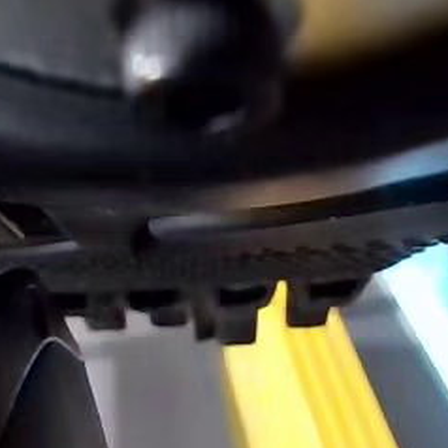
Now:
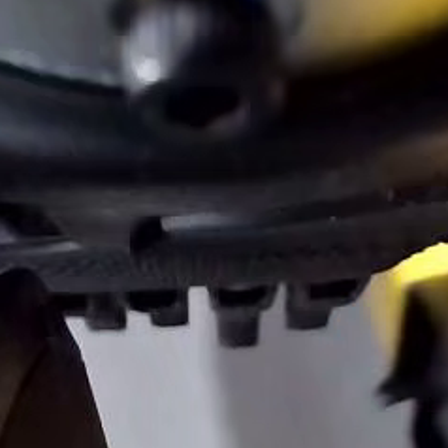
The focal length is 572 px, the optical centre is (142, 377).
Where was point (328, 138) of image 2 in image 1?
on the gripper
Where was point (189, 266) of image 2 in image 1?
on the gripper
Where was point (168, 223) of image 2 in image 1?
on the gripper
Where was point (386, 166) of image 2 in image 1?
on the gripper
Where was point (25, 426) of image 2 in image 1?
on the gripper
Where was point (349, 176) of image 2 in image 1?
on the gripper
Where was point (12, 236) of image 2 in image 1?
on the gripper
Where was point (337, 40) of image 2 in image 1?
on the gripper
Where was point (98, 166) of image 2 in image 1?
on the gripper
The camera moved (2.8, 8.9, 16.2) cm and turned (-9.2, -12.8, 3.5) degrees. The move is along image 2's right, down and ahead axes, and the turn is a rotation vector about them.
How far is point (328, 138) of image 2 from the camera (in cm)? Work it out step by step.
Match in image 1: it moves with the camera, so can't triangulate
Depth by eye: about 5.1 cm
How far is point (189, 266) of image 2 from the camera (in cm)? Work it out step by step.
Match in image 1: it moves with the camera, so can't triangulate
Depth by eye: about 7.8 cm
